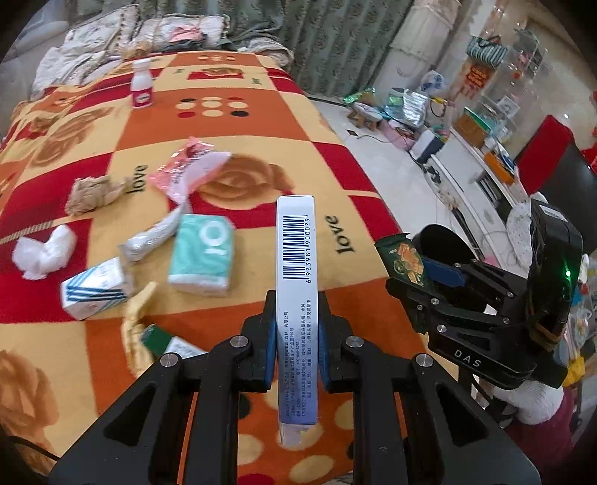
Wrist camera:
Question: What distance is there between the packet at 403,261 and the white bottle at 142,88? Reply in plain English.
Answer: My estimate is 20.4 inches.

Question: Depth estimate for the pink wrapper at 187,168, please. Reply in plain English.
Answer: It's about 8.8 inches away.

Question: How far does the orange-red blanket at 336,175 lie from the point of view of this shot? Reply in plain English.
Answer: About 13.4 inches.

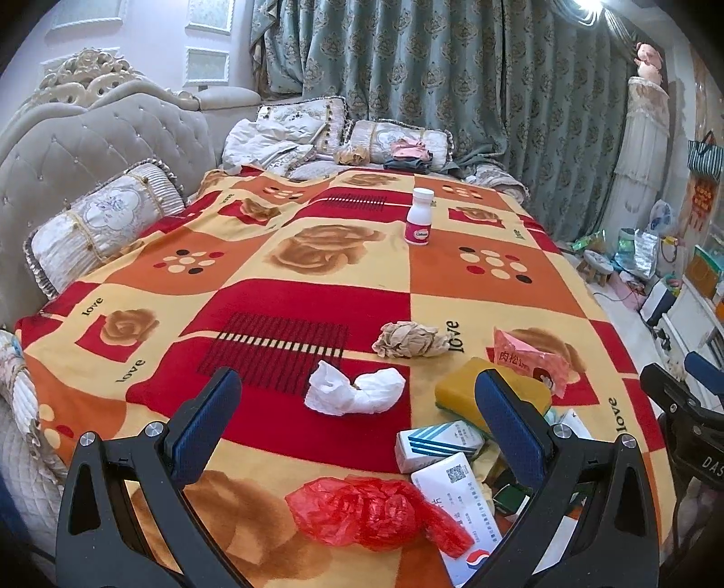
Question: What distance is there between the bed at 498,281 and point 282,332? Reply in plain English.
Answer: My estimate is 14.0 inches.

Question: Depth estimate for point 199,254, please. Reply in plain English.
Answer: It's about 22.2 inches away.

Question: How far does the bed at 498,281 lie from the point of view of this shot? Reply in plain English.
Answer: About 17.2 inches.

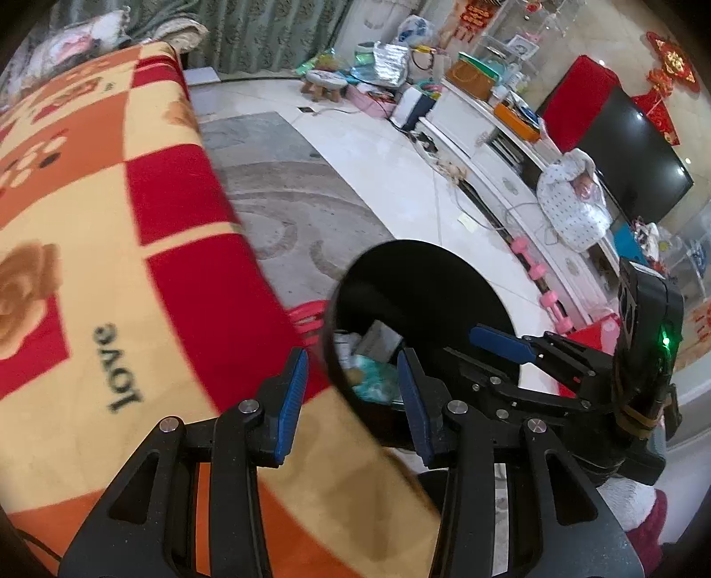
Question: What distance is there between the TV cabinet at 480,134 and point 366,127? Reply in plain English.
Answer: My estimate is 25.4 inches.

Question: Depth estimate for point 236,162, please. Reply in plain English.
Answer: It's about 34.9 inches away.

Question: How far does the TV cabinet at 480,134 lie from the point of view of this shot? Reply in plain English.
Answer: About 46.6 inches.

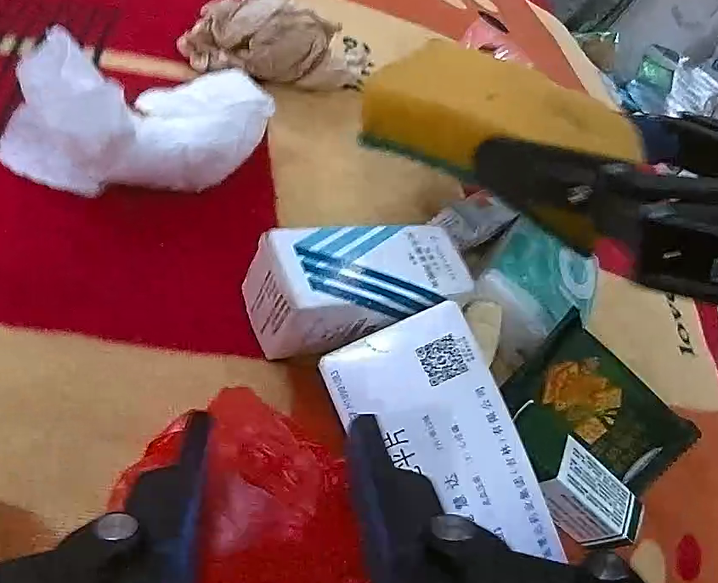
Question: What distance is there between point 86,169 and the red bag at 281,516? Reply in plain English.
Answer: My estimate is 4.5 inches.

Question: Depth estimate for point 644,341, please. Reply in plain English.
Answer: It's about 10.9 inches away.

Question: How far does the red bag at 281,516 lie from the point of view of this shot? Reply in plain English.
Answer: About 4.0 inches.

